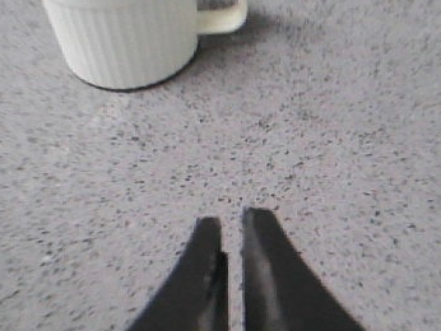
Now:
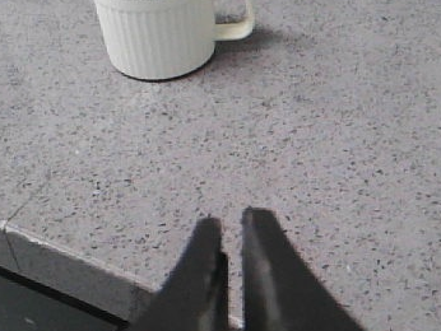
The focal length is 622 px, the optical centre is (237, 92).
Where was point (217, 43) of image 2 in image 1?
[200, 38]
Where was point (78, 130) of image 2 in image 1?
[25, 164]
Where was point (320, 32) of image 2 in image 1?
[329, 17]
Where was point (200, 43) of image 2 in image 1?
[178, 42]
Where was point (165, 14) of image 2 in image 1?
[129, 11]
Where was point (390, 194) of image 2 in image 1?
[429, 263]
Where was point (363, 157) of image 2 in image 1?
[391, 204]
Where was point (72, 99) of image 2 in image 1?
[18, 118]
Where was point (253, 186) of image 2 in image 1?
hidden
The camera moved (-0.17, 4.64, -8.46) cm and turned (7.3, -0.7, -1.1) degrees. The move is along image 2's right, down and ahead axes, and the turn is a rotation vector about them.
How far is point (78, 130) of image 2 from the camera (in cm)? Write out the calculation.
In image 1: (25, 164)
Lens distortion: small
Without the rotation = (25, 164) rotated by (-7.3, 0.7, 1.1) degrees = (27, 241)
Shift in y = 241 − 130 = 111 px
Pixels from centre = 241 − 92 = 149 px
Depth = (focal length × move down − pixels from centre × move ahead) / shift = (622 × 4.64 − 149 × (-8.46)) / 111 = (2886.08 − (-1260.54)) / 111 = 4146.62 / 111 = 37.4 cm
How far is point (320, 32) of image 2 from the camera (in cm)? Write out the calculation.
In image 1: (329, 17)
Lens distortion: small
Without the rotation = (329, 17) rotated by (-7.3, 0.7, 1.1) degrees = (337, 98)
Shift in y = 98 − 32 = 66 px
Pixels from centre = 98 − 92 = 6 px
Depth = (focal length × move down − pixels from centre × move ahead) / shift = (622 × 4.64 − 6 × (-8.46)) / 66 = (2886.08 − (-50.76)) / 66 = 2936.84 / 66 = 44.5 cm
